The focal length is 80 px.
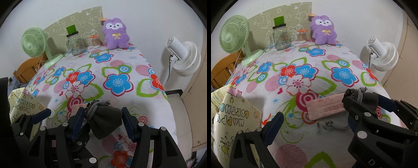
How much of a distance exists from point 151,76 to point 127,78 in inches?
2.97

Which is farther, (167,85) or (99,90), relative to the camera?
(167,85)

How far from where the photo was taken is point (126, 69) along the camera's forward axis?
0.801ft

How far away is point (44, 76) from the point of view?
0.358m

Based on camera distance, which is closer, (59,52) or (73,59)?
(73,59)

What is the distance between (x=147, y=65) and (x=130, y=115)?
0.228 m

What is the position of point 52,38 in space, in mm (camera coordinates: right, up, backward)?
(-402, 401, -442)

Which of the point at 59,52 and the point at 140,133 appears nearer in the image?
the point at 140,133

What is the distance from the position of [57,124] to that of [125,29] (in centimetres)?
50.6

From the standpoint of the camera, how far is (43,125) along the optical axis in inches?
6.24

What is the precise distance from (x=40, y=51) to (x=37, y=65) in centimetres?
39.6

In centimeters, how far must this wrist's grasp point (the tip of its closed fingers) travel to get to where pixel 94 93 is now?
8.0

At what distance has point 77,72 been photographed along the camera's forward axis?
29.0 centimetres

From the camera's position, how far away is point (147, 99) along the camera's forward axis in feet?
0.528

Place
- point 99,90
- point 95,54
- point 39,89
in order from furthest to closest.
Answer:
point 95,54
point 39,89
point 99,90

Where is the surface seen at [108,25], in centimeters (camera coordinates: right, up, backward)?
(3.4, 34.8, -33.4)

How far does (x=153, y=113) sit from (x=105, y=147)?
0.115 metres

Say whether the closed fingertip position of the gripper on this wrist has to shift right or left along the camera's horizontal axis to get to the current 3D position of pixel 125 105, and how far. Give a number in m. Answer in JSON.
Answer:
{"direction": "right", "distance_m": 0.046}

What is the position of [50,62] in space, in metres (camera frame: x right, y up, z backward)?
(-0.354, 0.174, -0.430)

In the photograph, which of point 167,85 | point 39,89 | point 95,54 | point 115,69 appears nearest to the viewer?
point 115,69

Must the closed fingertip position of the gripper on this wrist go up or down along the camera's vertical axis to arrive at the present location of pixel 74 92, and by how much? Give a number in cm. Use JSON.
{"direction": "up", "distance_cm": 2.6}

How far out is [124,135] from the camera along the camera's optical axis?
12.2cm

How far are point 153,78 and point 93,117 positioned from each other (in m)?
0.198

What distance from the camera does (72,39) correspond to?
350 mm

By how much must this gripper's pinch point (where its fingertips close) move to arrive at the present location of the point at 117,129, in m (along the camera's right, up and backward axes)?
(0.027, -0.040, -0.003)

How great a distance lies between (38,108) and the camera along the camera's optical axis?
164mm

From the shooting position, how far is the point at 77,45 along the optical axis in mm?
380
